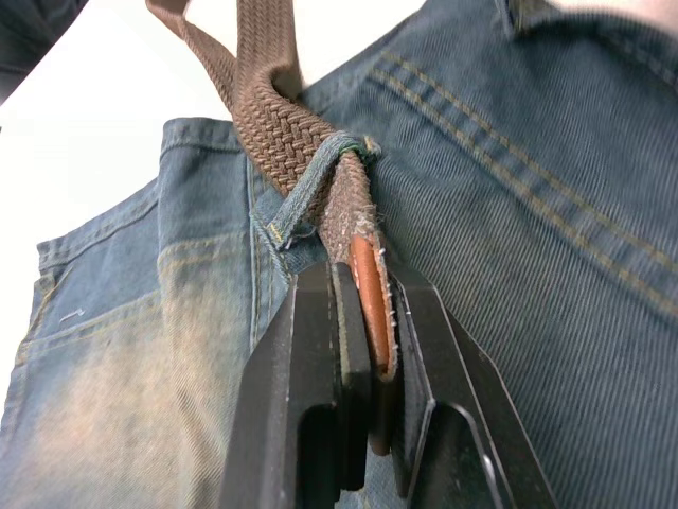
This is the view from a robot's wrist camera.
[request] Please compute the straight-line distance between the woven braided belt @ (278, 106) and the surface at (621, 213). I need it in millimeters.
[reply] My estimate is 108 millimeters.
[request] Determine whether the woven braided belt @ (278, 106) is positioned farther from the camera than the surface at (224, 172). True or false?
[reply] false
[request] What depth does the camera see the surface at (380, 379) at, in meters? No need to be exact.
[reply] Maybe 0.06 meters.
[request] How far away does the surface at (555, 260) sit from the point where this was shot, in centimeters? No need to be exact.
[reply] I'd say 10 centimeters.
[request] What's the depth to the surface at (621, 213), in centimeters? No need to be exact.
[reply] Estimated at 10 centimeters.
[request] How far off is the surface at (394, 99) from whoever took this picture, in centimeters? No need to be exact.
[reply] Looks like 14 centimeters.
